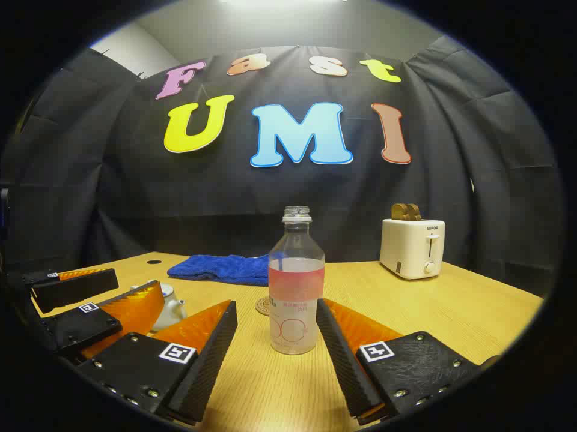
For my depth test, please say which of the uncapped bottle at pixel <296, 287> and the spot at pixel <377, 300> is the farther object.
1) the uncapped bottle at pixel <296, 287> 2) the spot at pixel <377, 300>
2
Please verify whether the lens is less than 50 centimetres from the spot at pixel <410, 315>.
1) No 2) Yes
2
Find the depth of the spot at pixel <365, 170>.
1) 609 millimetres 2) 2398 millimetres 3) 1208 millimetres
1
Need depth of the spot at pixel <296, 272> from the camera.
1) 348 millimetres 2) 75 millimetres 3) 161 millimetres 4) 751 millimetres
3
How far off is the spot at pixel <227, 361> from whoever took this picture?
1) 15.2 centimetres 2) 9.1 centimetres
1
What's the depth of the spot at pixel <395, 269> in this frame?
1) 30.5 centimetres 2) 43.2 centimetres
2
